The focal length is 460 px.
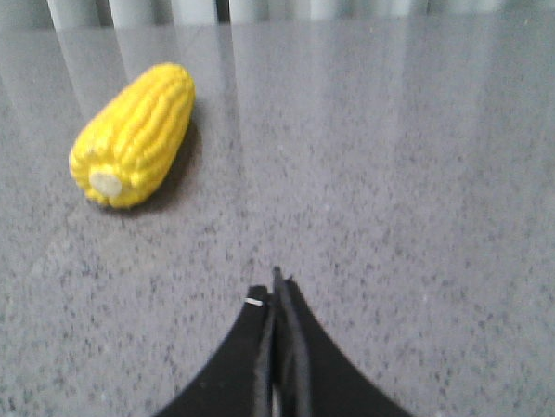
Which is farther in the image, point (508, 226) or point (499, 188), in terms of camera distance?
point (499, 188)

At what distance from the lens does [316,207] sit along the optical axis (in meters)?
0.258

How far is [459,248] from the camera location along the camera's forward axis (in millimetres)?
225

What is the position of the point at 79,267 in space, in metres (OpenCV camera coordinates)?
(-0.097, 0.029, 0.224)

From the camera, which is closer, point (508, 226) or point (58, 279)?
point (58, 279)

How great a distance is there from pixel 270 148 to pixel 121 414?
0.668ft

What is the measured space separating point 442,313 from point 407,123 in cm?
19.2

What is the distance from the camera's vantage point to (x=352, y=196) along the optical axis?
0.874 ft

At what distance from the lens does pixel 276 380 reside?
0.314 ft

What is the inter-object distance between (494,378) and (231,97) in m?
0.314

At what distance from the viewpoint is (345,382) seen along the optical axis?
0.073 m

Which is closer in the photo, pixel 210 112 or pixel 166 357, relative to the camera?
pixel 166 357

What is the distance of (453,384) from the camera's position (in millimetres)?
165

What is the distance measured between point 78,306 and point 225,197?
0.102 meters

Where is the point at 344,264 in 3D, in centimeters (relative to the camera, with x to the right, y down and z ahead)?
(3.2, 2.6, 21.8)

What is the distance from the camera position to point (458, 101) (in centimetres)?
37.7

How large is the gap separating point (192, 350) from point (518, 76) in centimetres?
38.7

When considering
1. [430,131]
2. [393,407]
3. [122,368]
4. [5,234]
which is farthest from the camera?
[430,131]

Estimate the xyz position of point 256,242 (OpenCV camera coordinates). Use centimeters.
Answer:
(-1.1, 1.8, 23.4)

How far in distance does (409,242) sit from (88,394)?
156 mm

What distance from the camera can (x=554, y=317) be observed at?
7.39 inches

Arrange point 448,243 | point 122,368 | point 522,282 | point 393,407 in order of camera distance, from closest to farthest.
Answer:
point 393,407 < point 122,368 < point 522,282 < point 448,243

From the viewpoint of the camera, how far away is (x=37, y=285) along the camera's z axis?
21.5 cm
